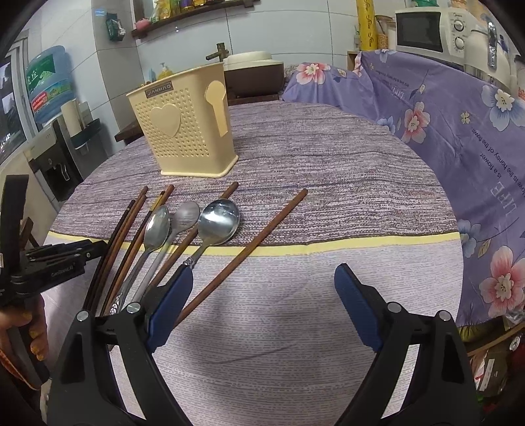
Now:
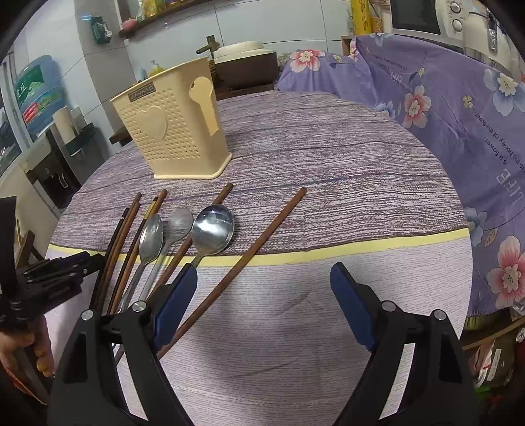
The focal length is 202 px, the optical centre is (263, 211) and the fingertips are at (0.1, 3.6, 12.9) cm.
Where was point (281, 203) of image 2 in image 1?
[283, 202]
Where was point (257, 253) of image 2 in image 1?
[259, 245]
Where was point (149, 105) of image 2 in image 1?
[165, 103]
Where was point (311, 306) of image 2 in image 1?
[309, 293]
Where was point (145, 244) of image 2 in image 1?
[151, 233]
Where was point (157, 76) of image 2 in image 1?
[175, 76]
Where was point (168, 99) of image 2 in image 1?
[184, 98]
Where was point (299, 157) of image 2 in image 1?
[301, 163]
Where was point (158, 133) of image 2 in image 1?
[171, 130]
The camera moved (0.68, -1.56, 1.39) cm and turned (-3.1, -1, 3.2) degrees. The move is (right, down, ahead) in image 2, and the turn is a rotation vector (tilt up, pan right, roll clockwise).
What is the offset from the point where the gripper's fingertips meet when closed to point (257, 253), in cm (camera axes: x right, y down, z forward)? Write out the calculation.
Same point in image 1: (259, 245)
Lens distortion: small
With the camera's turn undone = (259, 245) rotated by (3.1, 1, -3.2) degrees = (264, 234)
Shift in y = 234 − 253 = -19 px
Pixels from centre = 234 − 211 = 23 px
Depth = (focal length × move down − pixels from centre × move ahead) ÷ shift = (202 × (-1.56) − 23 × 1.39) ÷ (-19) = (-315.12 − 31.97) ÷ (-19) = -347.09 ÷ (-19) = 18.3 cm
Right of the camera = (x − centre x) × depth ÷ focal length = (257 − 263) × 18.3 ÷ 202 = -0.5 cm
Down from the camera = (y − centre y) × depth ÷ focal length = (253 − 211) × 18.3 ÷ 202 = 3.8 cm
Offset = (right, down, depth) − fingertips = (-0.5, 3.8, 18.3) − (0.1, 3.6, 12.9) = (-0.6, 0.2, 5.4) cm
Between the fingers? no
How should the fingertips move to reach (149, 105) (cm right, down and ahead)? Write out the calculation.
Same point in image 1: (165, 103)
Lens distortion: too large to triangulate
Depth by eye ≈ 19.0 cm
Right of the camera ≈ -13.7 cm
Down from the camera ≈ -12.7 cm
Offset = (right, down, depth) − fingertips = (-13.7, -12.7, 19.0) − (0.1, 3.6, 12.9) = (-13.8, -16.3, 6.1) cm
Between the fingers? no
